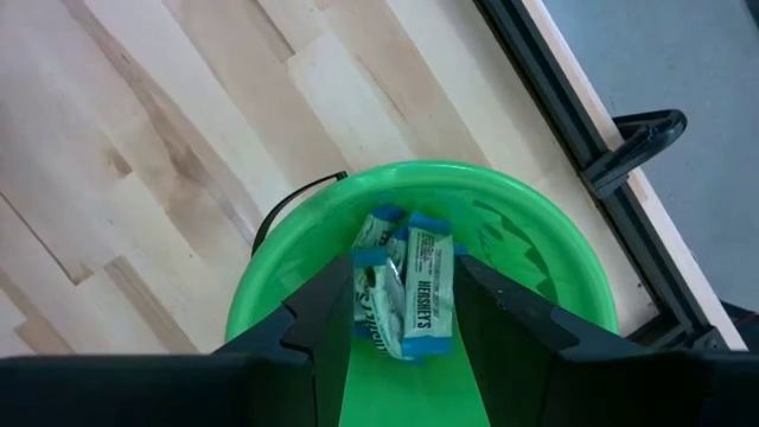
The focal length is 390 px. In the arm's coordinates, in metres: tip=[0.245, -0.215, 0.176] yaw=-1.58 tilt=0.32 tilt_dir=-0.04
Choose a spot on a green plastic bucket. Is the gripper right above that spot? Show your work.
Green plastic bucket: pixel (512, 229)
Where the gripper would land: (390, 228)
Offset right in the picture ≈ 0.058 m
Offset up in the picture ≈ 0.007 m
Picture right, in the arm's axes = (cos(yaw), sin(yaw)) = (cos(-1.58), sin(-1.58)) = (-0.009, -1.000)
Picture up, in the arm's axes = (-sin(yaw), cos(yaw)) = (1.000, -0.009)
Move = offset right × picture right + offset up × picture up = 0.058 × (-0.009, -1.000) + 0.007 × (1.000, -0.009) = (0.006, -0.058) m
New position = tip + move = (0.245, -0.215) + (0.006, -0.058) = (0.251, -0.273) m
Length of the move = √(0.006² + (-0.058)²) = 0.058 m
Lined up (within 0.02 m)? 0.058 ≥ 0.02, so no
